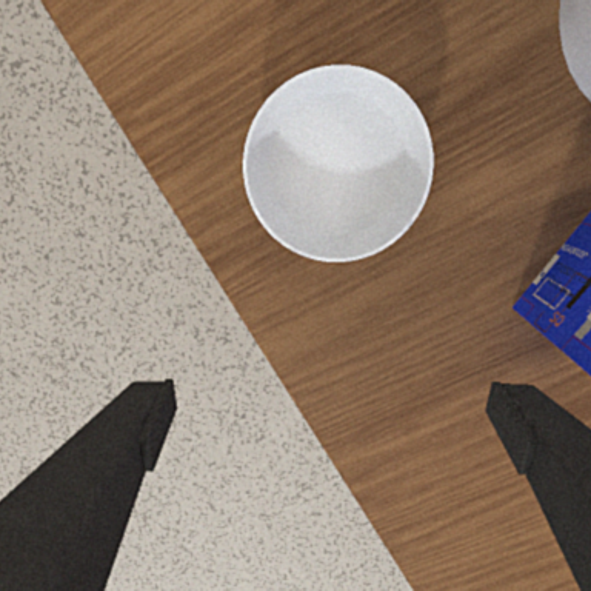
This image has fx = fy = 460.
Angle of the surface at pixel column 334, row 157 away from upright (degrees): 90
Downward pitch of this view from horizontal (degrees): 72
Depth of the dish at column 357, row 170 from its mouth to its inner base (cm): 1.9
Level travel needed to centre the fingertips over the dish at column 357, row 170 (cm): 4.8
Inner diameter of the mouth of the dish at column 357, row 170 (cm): 6.6
